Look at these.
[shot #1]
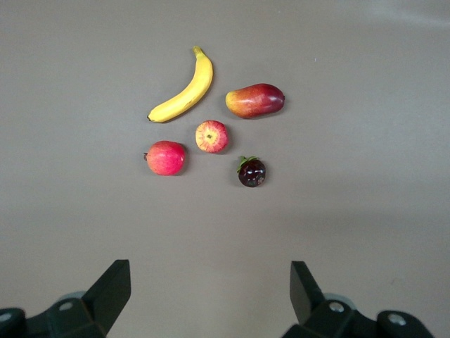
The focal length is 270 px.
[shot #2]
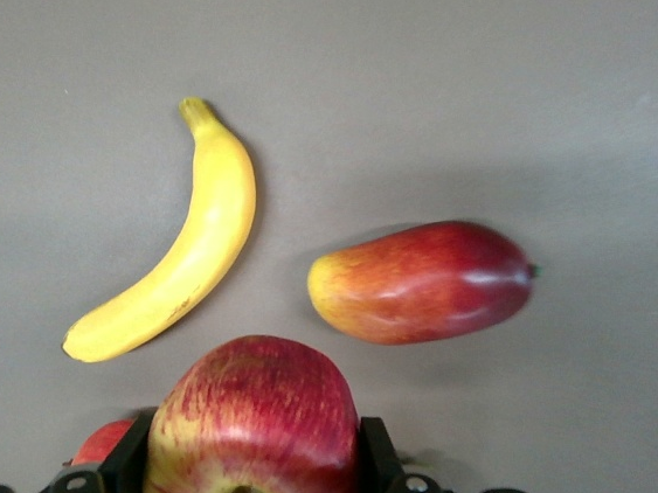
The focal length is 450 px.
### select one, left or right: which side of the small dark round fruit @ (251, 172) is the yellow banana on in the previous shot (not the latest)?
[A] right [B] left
[B]

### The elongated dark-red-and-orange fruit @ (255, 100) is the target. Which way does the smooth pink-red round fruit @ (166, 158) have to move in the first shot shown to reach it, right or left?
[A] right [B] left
[A]

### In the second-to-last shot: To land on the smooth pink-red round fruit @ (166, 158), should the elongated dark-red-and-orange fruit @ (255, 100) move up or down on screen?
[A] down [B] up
[A]

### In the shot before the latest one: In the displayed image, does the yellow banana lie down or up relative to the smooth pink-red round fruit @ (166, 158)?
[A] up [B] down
[A]

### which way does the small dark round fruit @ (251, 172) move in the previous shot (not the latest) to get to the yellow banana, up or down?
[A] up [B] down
[A]

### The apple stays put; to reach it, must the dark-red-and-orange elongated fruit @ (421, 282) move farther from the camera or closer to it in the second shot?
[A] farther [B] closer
[B]

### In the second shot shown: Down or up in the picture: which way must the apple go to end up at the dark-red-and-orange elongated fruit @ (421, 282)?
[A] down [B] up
[B]

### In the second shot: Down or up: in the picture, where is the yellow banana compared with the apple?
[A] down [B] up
[B]

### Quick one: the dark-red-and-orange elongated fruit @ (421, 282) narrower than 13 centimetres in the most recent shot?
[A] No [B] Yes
[B]

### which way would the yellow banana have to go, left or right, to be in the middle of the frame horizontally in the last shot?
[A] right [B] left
[A]

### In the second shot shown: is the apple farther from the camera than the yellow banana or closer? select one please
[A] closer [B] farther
[A]

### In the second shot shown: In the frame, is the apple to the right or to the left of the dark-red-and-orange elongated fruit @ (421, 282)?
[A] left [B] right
[A]

